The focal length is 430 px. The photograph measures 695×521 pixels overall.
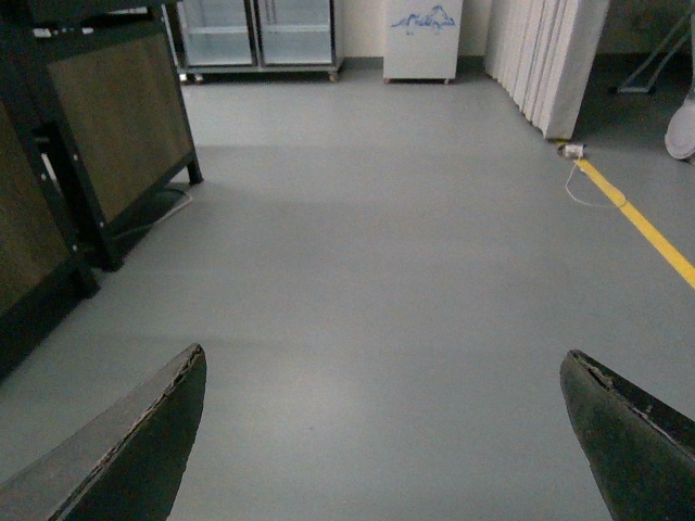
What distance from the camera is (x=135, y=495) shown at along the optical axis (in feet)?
0.238

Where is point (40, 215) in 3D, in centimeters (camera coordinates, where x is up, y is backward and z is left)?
(11.5, -98.0, 70.3)

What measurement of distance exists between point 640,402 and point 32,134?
121.3cm

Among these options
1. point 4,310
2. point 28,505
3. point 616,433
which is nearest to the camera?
point 28,505

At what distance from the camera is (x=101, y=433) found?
0.228 feet

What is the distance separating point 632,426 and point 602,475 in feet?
0.053

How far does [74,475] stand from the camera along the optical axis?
0.062 metres

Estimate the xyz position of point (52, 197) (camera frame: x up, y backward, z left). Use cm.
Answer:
(16.3, -101.3, 69.8)

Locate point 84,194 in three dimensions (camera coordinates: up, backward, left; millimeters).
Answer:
(182, -1097, 674)

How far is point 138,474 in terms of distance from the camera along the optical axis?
7.3cm

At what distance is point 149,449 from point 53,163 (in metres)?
1.231

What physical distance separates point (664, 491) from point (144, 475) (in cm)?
8.8

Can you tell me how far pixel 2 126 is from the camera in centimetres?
89.0

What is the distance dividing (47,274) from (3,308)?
12.7cm

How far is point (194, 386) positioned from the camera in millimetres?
91

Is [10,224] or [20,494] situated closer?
[20,494]

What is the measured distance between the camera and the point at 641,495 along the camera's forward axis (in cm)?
7.6

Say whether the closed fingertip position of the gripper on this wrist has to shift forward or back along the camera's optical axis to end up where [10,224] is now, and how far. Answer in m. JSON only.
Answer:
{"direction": "forward", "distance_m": 0.802}

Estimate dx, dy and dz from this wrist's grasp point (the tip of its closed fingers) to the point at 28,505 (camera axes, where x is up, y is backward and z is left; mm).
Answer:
(-9, 43, 50)

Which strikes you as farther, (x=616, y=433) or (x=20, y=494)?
(x=616, y=433)

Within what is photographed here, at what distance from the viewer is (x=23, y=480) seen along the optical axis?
0.061m

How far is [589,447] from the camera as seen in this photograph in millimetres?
89

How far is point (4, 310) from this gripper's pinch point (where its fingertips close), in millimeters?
1080

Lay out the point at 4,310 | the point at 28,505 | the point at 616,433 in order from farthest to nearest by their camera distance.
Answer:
the point at 4,310 → the point at 616,433 → the point at 28,505

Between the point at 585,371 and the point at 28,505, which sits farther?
the point at 585,371

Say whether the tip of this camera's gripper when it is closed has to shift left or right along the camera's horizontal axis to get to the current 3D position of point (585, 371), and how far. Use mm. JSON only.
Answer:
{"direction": "right", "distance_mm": 42}
